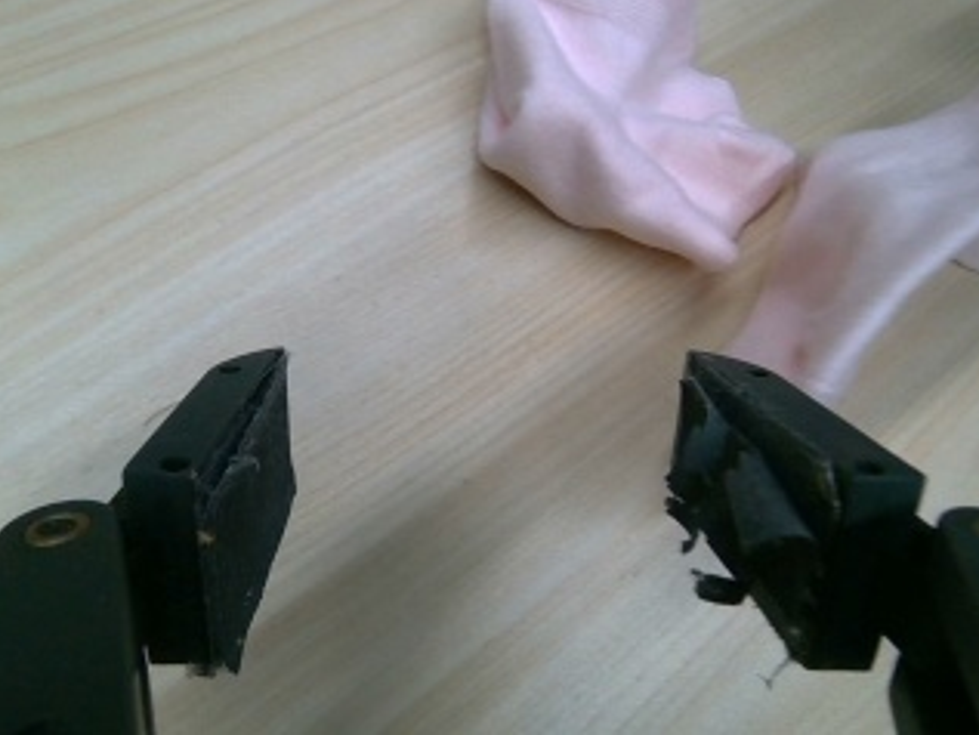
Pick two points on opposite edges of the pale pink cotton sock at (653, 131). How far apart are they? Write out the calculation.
True size ≈ 7.0 cm
Edges: (480, 131), (755, 131)
Size in pixels = 755 - 480 = 275 px
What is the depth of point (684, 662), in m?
0.132
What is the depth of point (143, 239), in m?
0.146
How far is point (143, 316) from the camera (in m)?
0.140
